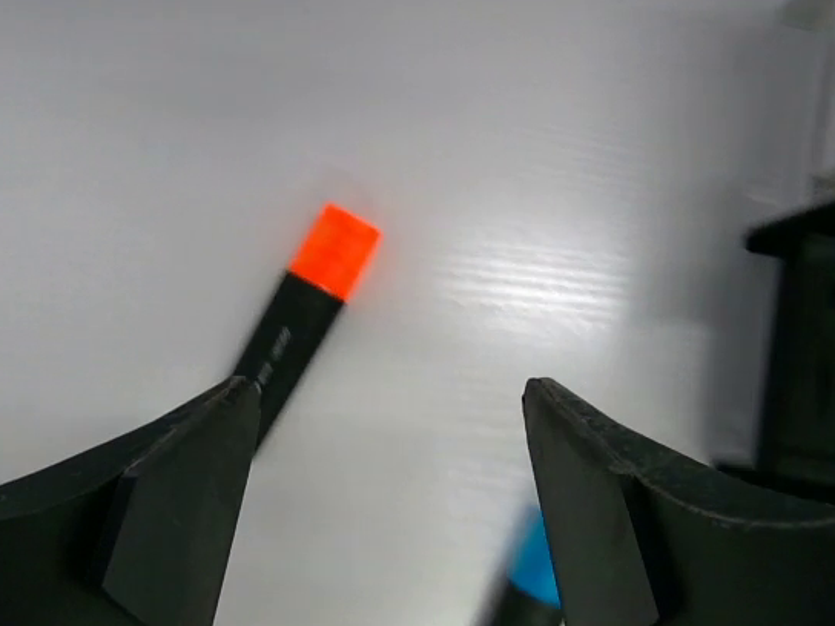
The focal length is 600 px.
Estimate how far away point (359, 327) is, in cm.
24.5
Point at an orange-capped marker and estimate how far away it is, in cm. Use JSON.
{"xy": [321, 276], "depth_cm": 23.0}
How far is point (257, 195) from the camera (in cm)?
24.8
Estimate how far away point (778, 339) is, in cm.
24.8
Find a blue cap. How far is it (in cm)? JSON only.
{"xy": [533, 574], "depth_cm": 22.7}
